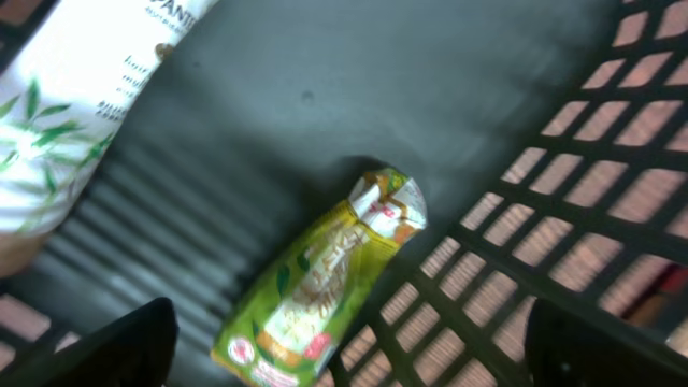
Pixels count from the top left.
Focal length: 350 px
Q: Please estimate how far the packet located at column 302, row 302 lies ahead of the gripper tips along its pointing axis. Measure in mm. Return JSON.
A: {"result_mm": 61}
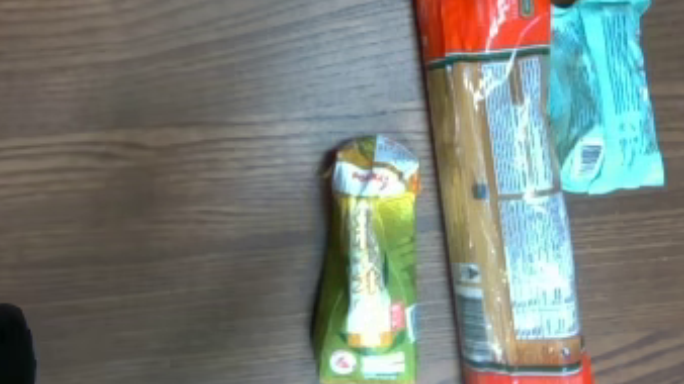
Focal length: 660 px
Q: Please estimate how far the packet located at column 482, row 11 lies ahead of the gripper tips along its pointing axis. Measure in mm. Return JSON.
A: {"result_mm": 288}
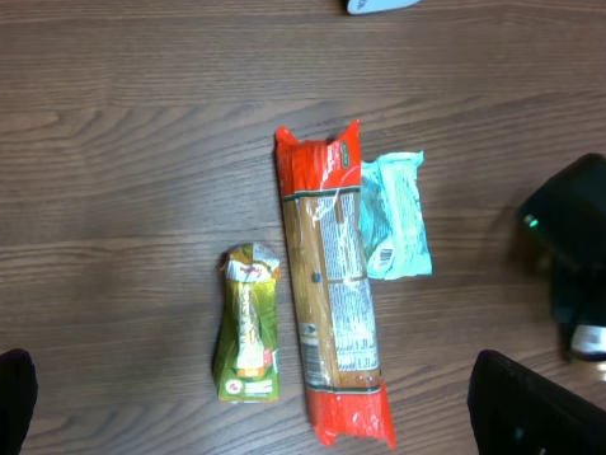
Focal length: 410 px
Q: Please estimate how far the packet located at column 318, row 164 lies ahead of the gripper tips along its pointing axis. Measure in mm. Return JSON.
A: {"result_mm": 289}
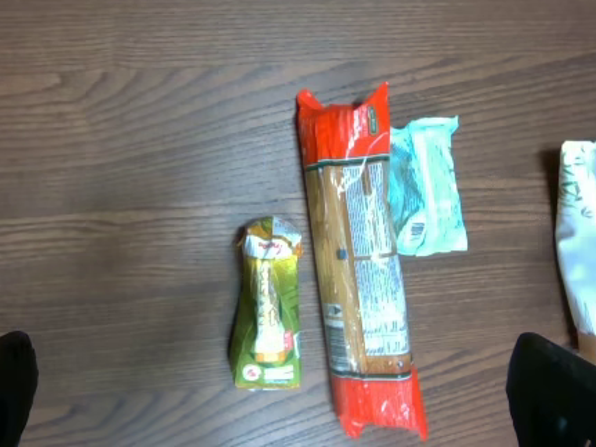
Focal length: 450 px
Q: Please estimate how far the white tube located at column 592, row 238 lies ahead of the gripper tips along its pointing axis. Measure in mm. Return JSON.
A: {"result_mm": 290}
